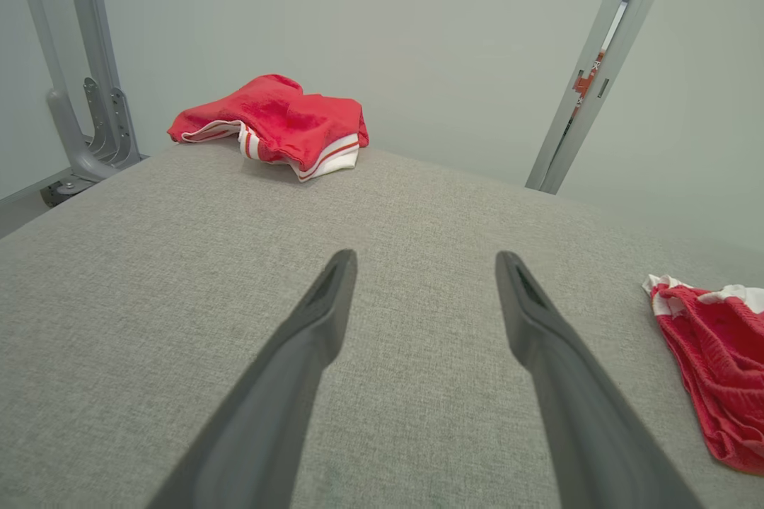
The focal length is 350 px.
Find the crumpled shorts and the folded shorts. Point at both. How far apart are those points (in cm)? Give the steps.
Crumpled shorts: at (273, 124), depth: about 39.3 cm
Folded shorts: at (754, 353), depth: about 21.1 cm
Offset across the image: about 43.2 cm
Depth offset = 39.3 - 21.1 = 18.2 cm
Straight-line distance = sqrt(offset across the image^2 + depth offset^2) = sqrt(43.2^2 + 18.2^2) = 46.9 cm
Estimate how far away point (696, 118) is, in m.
0.655
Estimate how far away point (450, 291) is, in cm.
25.8
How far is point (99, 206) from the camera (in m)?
0.274
